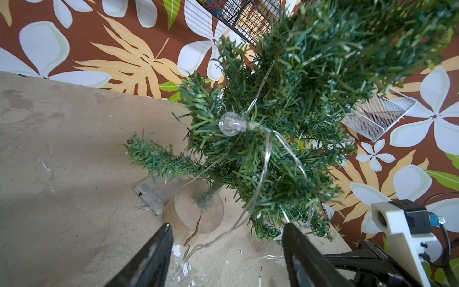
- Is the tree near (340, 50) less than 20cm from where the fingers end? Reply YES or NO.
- YES
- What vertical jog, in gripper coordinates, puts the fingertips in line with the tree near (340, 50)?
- 9.1cm up
